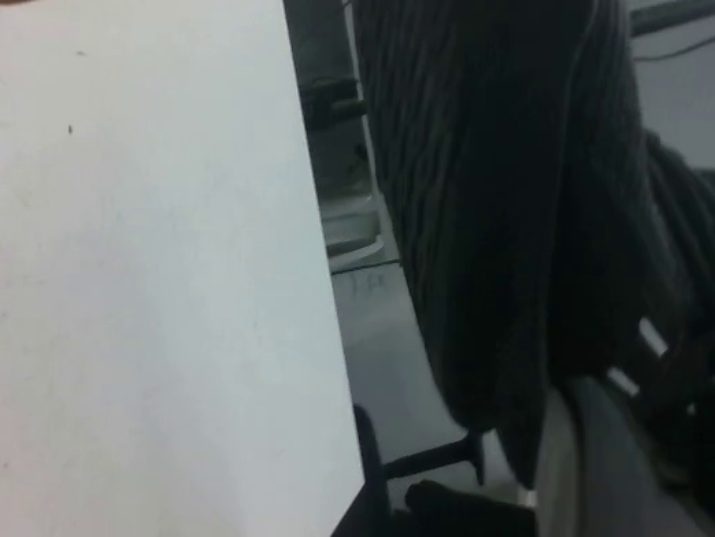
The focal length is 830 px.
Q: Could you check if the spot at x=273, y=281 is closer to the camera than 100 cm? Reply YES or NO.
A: YES
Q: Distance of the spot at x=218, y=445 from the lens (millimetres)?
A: 517 mm
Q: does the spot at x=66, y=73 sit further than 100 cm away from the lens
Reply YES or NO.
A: NO
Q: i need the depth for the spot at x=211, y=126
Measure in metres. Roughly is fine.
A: 0.59 m
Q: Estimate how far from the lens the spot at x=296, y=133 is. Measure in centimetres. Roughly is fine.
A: 78 cm
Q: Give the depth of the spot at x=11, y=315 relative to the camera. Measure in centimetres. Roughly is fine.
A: 35 cm
